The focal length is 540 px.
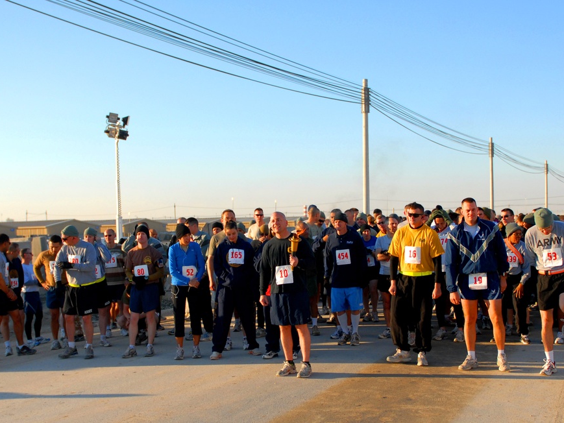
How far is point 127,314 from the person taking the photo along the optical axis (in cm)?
1031

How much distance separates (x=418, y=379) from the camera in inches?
255

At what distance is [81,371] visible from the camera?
772cm

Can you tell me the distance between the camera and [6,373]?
310 inches

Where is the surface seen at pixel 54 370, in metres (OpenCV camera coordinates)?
(-3.29, 2.31, 7.85)

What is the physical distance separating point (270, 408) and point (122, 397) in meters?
1.86

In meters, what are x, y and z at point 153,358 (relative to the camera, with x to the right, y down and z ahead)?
(-1.99, 2.28, 8.35)

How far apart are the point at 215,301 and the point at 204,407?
136 inches

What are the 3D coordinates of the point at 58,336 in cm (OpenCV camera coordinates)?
(-418, 234, 1012)

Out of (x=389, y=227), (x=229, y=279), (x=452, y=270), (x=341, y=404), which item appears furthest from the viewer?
(x=389, y=227)

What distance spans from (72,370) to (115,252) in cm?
312

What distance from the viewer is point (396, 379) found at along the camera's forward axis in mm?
6484

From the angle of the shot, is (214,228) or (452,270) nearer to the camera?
(452,270)

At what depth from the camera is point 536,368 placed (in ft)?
22.2

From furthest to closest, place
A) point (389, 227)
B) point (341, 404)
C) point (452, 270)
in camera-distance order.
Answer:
point (389, 227) > point (452, 270) > point (341, 404)

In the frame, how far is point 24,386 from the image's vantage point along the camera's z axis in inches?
277

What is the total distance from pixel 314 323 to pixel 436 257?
9.88 feet

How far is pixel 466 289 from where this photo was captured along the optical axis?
22.2 ft

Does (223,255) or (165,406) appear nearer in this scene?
(165,406)

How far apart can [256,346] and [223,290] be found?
106 cm

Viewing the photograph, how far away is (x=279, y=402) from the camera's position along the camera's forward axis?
5788 mm

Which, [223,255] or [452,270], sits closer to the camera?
[452,270]

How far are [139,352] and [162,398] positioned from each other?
2.87 m
